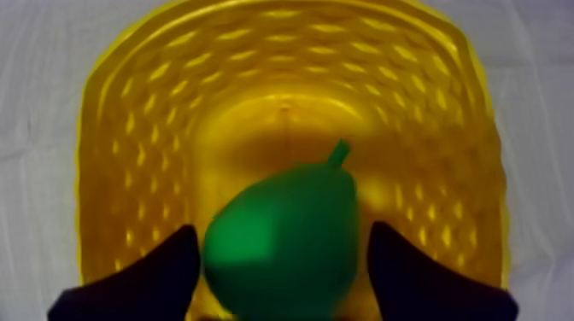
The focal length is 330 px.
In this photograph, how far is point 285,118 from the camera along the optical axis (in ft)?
0.745

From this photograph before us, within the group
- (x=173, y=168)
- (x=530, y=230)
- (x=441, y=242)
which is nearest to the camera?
(x=441, y=242)

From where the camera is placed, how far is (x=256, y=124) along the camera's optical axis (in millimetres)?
226

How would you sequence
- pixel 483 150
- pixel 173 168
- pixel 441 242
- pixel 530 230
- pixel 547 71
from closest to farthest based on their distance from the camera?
pixel 483 150 → pixel 441 242 → pixel 173 168 → pixel 530 230 → pixel 547 71

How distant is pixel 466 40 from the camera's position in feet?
0.448

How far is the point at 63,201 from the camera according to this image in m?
0.216

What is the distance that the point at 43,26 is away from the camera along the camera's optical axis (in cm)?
24.5

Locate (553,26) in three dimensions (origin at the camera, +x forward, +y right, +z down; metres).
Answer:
(0.250, 0.269, -0.143)

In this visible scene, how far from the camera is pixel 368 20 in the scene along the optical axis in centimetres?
15.7

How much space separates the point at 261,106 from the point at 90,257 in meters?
0.150

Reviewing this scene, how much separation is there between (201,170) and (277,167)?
0.168 feet

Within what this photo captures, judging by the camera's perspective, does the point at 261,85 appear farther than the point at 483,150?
Yes

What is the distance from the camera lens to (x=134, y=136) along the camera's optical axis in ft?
0.504

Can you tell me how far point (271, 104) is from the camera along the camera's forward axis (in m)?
0.227

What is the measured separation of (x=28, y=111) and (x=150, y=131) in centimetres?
17.9

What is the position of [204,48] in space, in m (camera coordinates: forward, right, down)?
(0.164, -0.049, -0.060)

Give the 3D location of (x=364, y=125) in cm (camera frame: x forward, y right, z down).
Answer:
(22.4, 4.6, -2.5)

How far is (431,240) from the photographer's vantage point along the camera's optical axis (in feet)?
0.573

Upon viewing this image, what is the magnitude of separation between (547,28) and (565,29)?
32 mm

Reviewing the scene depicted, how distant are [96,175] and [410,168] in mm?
173

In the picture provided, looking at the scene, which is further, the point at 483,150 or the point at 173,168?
the point at 173,168

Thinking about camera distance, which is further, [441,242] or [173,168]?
[173,168]

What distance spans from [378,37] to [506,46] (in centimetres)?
16.9
